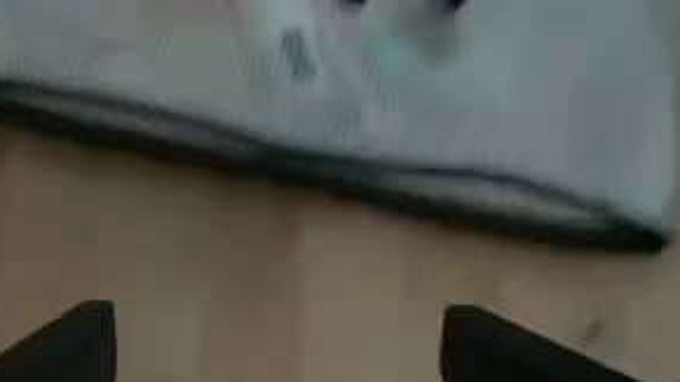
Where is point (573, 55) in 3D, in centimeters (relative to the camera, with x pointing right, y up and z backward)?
(11.1, 6.6, -39.5)

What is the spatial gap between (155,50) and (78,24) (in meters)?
0.038

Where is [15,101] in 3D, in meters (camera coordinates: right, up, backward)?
(-0.142, 0.039, -0.315)

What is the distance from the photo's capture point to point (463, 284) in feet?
1.116

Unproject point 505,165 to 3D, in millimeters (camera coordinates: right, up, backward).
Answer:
(74, 12, -365)

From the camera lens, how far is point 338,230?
0.335 m

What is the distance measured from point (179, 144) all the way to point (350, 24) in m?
0.105

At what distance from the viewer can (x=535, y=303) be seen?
13.57 inches

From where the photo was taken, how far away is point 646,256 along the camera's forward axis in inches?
14.37

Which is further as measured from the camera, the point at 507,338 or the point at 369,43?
the point at 369,43

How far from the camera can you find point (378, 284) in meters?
0.331

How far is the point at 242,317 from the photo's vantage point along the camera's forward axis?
1.023ft

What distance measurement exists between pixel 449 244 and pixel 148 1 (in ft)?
0.586

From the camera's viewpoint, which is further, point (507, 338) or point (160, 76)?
point (160, 76)

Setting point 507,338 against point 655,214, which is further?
point 655,214

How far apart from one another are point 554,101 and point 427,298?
120 millimetres

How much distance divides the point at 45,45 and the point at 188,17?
2.68 inches

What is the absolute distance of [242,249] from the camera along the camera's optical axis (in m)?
0.322

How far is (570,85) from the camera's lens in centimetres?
38.8

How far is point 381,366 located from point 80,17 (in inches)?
8.15

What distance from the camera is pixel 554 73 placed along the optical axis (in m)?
0.388
